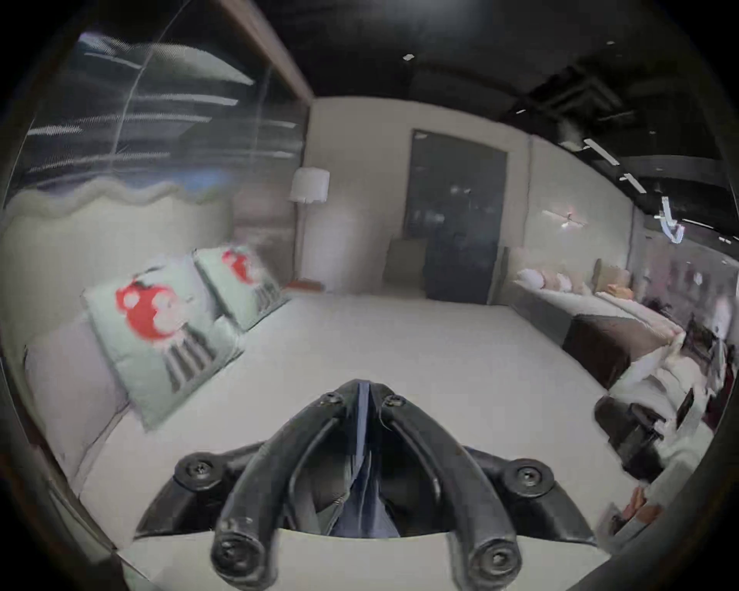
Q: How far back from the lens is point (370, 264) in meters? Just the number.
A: 2.84
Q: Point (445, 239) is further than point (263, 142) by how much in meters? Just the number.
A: 1.26
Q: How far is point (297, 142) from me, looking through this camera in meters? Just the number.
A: 2.19
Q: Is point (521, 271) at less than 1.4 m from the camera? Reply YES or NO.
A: NO.
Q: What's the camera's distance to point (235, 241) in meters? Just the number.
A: 1.23
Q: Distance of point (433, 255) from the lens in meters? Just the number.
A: 2.82
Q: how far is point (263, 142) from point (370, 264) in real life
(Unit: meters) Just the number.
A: 1.91
